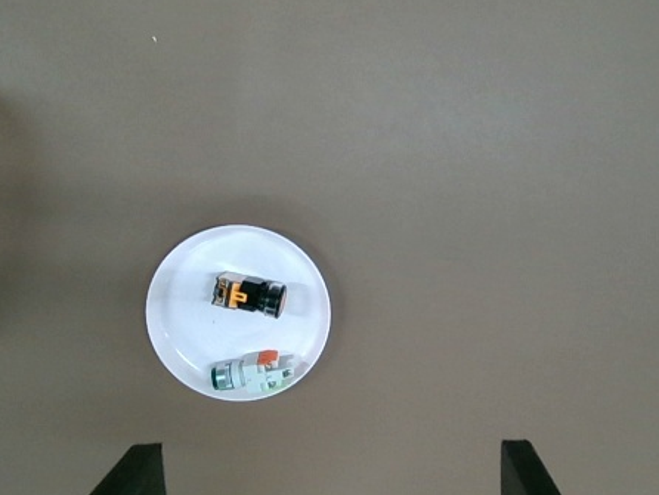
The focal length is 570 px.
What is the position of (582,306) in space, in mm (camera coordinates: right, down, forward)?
(276, 64, 603)

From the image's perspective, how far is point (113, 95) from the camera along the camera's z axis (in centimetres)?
56.5

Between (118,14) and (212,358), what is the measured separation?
35.0 cm

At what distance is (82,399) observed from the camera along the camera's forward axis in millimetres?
617

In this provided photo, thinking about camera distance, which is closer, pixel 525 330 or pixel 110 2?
pixel 110 2

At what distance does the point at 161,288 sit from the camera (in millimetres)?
587

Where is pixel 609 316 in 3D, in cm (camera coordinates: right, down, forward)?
(30.7, 7.6, 60.5)

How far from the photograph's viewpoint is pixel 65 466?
2.066ft

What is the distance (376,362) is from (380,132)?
0.242m

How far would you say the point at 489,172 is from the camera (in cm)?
57.8

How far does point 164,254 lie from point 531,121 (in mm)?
397

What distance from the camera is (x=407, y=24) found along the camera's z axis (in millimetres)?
554

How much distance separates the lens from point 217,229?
1.876 feet

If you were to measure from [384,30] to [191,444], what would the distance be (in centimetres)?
47.5

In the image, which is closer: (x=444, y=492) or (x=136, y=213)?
(x=136, y=213)

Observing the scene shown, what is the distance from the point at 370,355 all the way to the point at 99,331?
0.281 metres

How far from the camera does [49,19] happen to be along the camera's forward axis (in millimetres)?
553

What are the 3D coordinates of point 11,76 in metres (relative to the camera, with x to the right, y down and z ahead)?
(-0.302, -0.163, 0.562)

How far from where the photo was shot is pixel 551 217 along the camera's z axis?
0.586 metres

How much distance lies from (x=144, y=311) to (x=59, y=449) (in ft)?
0.590

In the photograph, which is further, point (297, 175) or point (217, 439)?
point (217, 439)
